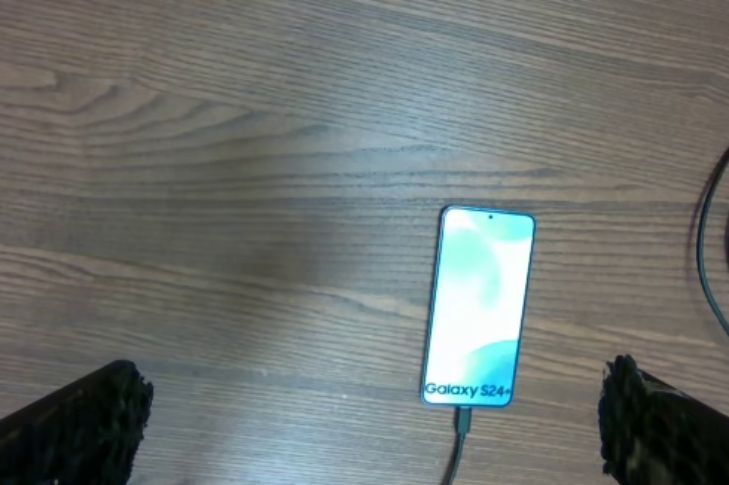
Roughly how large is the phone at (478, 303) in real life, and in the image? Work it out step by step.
Real size: about 15.8 cm
Edges: (467, 405), (490, 208)
Size in the image = sqrt((490 - 467)^2 + (405 - 208)^2) = 198 px
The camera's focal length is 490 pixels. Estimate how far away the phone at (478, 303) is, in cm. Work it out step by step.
Depth = focal length * real size / size in the image = 490 * 15.8 / 198 = 39.1 cm
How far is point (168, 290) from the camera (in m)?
0.353
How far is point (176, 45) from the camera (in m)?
0.337
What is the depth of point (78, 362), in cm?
34.9
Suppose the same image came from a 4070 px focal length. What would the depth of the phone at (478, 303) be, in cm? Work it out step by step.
Depth = focal length * real size / size in the image = 4070 * 15.8 / 198 = 324.8 cm
